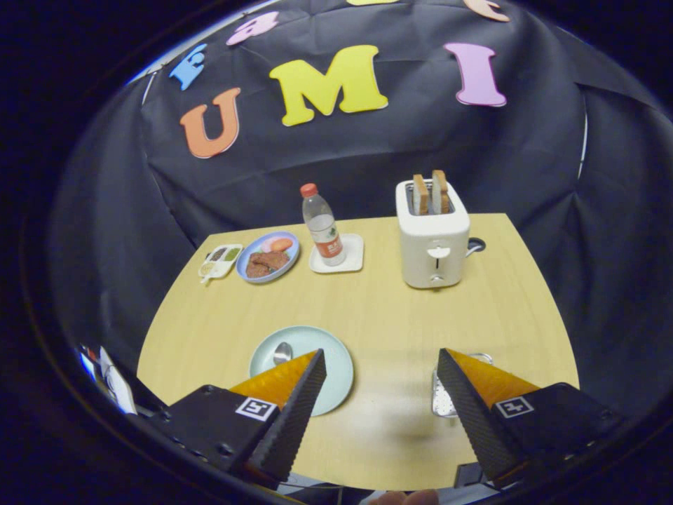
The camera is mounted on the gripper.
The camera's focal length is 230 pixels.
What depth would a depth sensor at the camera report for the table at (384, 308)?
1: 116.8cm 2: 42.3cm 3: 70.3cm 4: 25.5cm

2

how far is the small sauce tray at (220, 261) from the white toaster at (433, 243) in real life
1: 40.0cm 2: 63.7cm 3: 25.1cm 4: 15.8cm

2

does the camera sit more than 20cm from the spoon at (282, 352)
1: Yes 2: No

1

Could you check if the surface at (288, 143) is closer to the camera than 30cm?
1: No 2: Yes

1

